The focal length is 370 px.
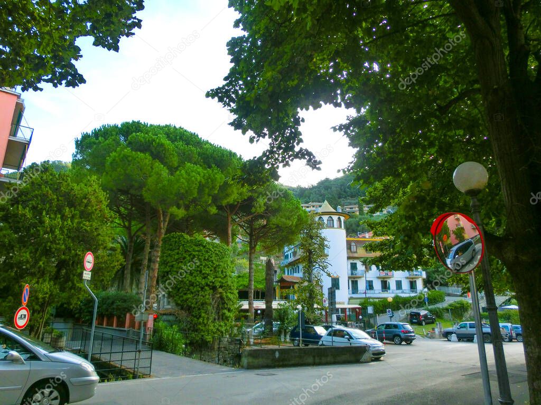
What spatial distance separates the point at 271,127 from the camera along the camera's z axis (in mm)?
7594

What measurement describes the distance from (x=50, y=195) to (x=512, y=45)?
14.3 m

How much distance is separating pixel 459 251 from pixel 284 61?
14.2ft

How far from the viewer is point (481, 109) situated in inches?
330

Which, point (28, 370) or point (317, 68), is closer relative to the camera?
point (28, 370)

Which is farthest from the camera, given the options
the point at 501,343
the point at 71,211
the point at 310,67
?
the point at 71,211

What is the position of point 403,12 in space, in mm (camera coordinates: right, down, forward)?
(2561, -3661, 7039)

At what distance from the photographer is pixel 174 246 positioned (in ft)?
59.4

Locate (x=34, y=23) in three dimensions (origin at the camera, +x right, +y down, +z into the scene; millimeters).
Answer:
(-3948, -2993, 6113)

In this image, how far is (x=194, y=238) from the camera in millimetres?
18484

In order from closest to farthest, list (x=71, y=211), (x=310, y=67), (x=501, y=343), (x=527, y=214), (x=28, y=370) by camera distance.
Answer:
(x=501, y=343), (x=527, y=214), (x=28, y=370), (x=310, y=67), (x=71, y=211)

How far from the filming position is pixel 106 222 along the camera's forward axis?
1534 cm

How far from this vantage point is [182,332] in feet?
54.0

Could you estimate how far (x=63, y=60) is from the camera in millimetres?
6547

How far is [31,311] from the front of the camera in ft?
42.1

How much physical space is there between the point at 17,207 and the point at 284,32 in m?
11.4

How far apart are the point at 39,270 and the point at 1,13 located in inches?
373

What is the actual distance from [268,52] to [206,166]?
706 inches

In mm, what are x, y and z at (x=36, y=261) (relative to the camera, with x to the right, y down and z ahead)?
(-8081, 2036, 12625)

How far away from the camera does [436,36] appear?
7.78m

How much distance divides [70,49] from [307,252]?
2309 cm

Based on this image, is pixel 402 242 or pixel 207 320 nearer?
pixel 402 242

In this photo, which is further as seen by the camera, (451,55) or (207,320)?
(207,320)
